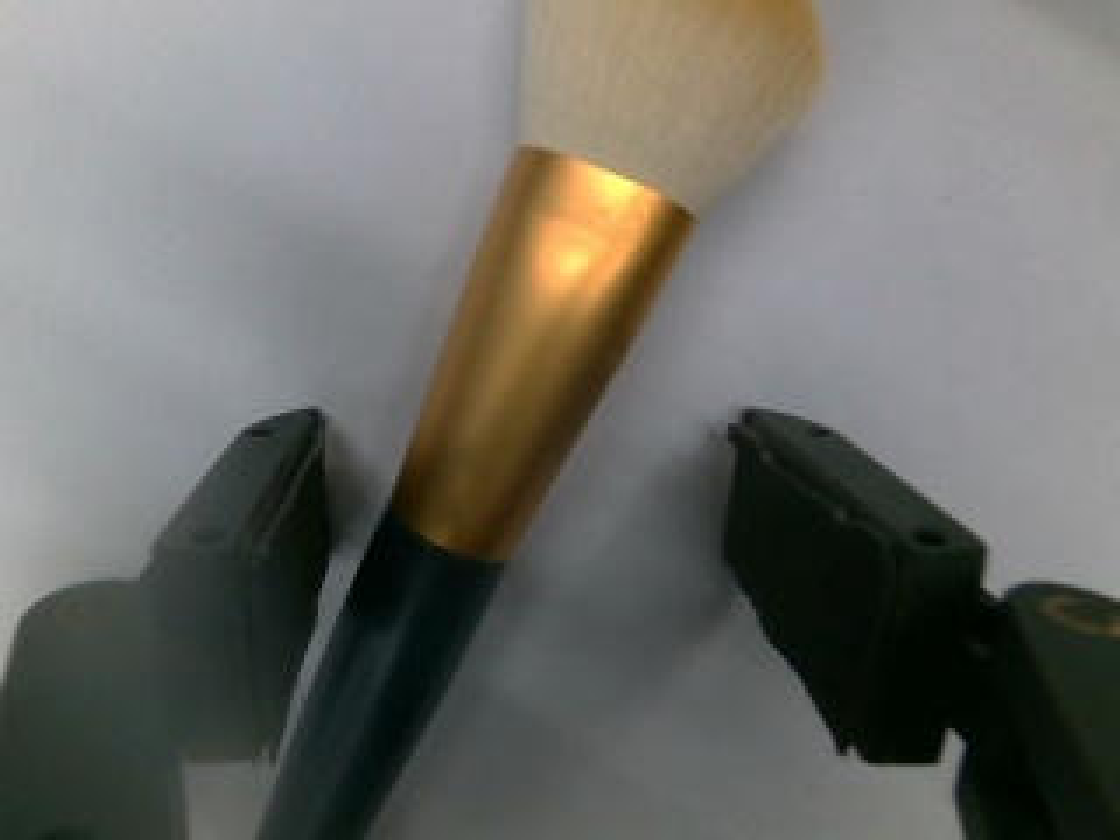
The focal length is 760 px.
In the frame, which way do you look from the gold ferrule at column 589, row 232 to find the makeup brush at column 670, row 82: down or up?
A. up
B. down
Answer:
A
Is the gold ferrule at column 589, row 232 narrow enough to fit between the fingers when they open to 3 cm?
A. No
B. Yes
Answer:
B
